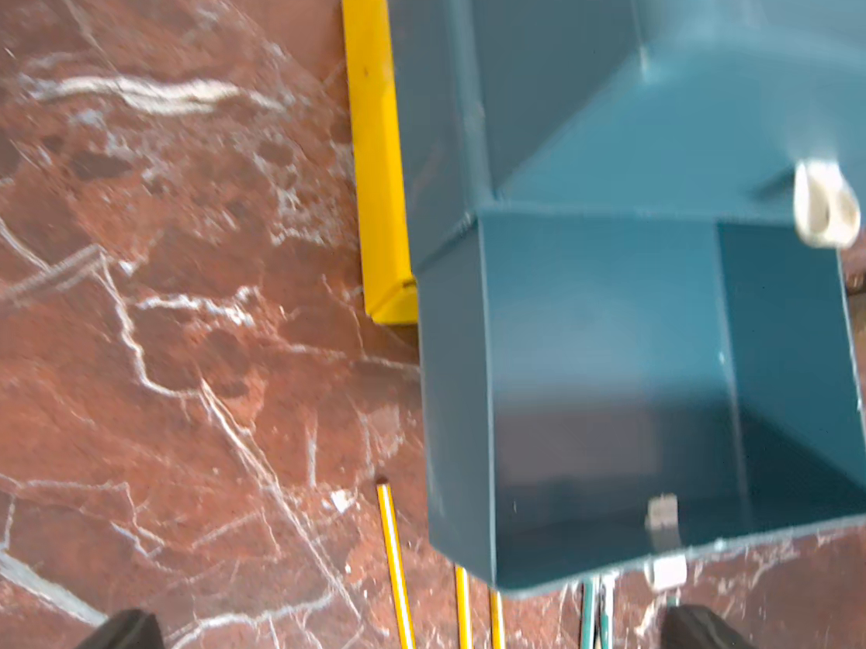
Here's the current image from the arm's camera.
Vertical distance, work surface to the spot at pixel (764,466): 3.5 inches
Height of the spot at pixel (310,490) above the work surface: 0.0 inches
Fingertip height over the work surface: 7.4 inches
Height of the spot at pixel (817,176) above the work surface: 7.5 inches
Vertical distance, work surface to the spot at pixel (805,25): 8.8 inches
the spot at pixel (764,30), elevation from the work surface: 8.8 inches
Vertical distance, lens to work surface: 11.2 inches
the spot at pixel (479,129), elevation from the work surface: 6.0 inches
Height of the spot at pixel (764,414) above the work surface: 3.7 inches
